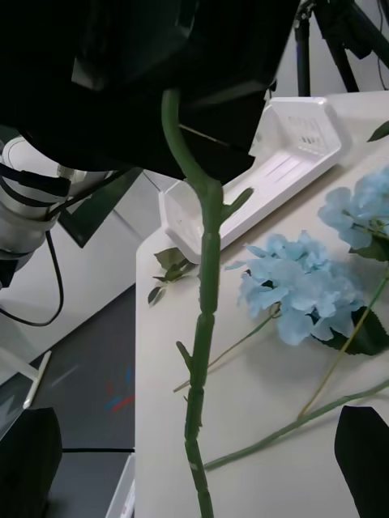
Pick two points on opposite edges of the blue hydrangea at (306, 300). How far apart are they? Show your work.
Actual size ≈ 13.7 cm
Endpoints: (255, 247), (334, 329)
Size in the image = √((334 − 255)² + (329 − 247)²) = 114 px
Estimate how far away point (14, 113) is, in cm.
9.4
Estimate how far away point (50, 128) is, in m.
0.099
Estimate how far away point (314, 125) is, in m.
0.608
